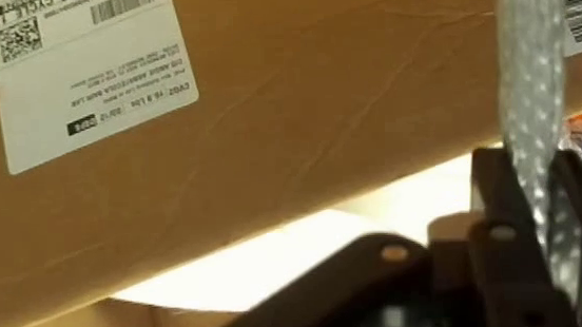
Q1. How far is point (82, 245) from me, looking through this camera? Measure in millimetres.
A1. Estimated at 382mm.

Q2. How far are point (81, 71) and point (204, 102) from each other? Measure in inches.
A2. Around 2.8in, point to point.

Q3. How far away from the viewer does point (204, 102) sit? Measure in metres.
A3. 0.389m, roughly.

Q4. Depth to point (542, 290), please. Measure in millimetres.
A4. Looks like 103mm.

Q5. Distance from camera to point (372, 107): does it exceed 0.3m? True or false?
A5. True.

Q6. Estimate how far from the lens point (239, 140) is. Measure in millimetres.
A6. Estimated at 378mm.

